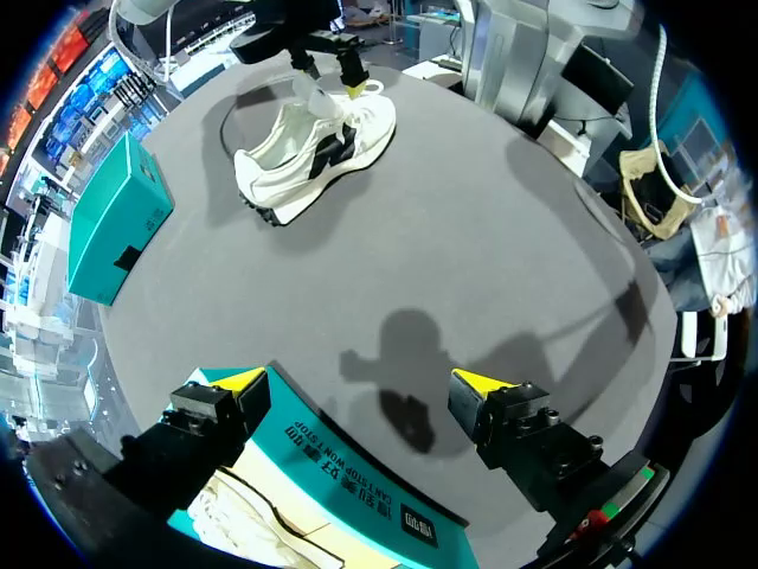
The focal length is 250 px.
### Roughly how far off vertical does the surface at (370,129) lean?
approximately 44°

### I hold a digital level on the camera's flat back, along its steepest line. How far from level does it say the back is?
approximately 15°

